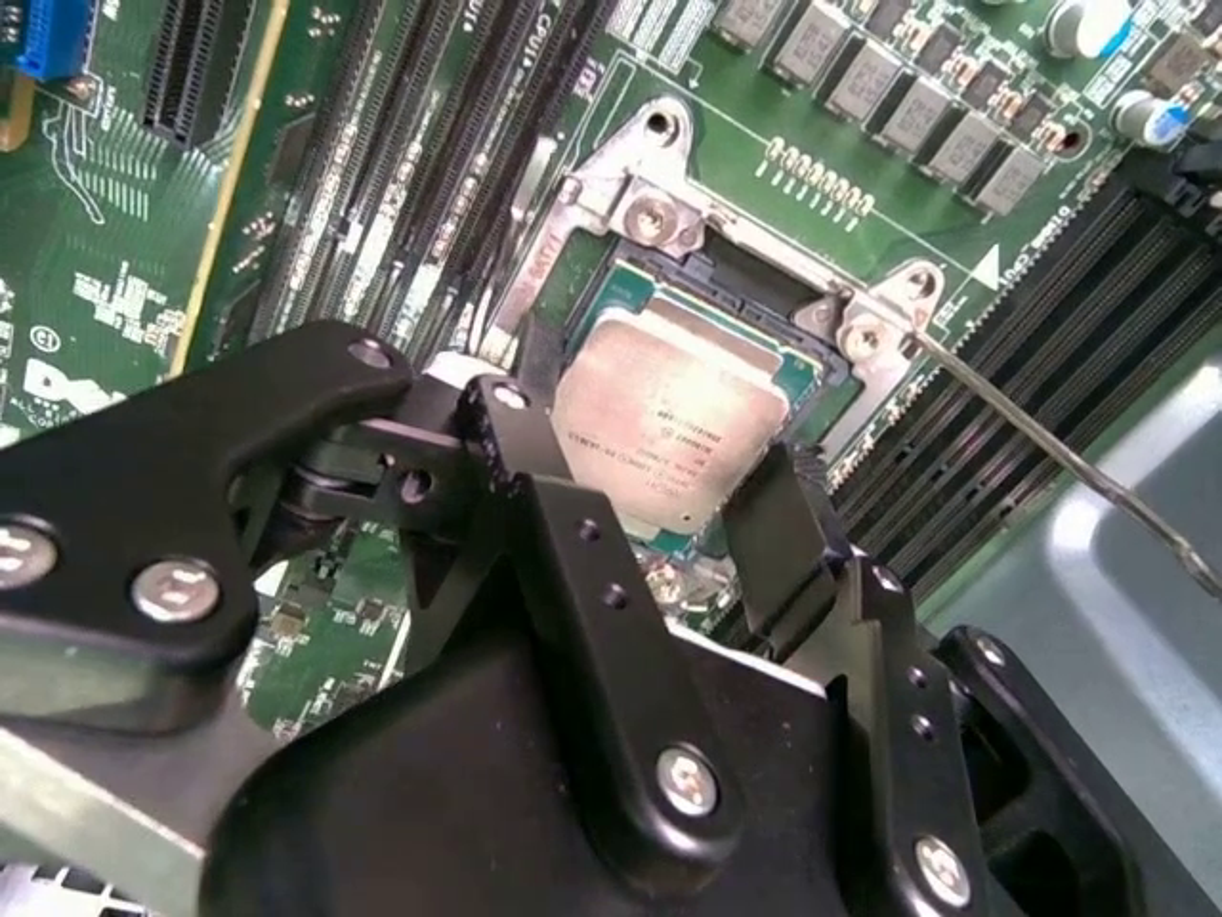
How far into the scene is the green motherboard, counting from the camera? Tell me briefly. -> The camera is separated from the green motherboard by 126 mm.
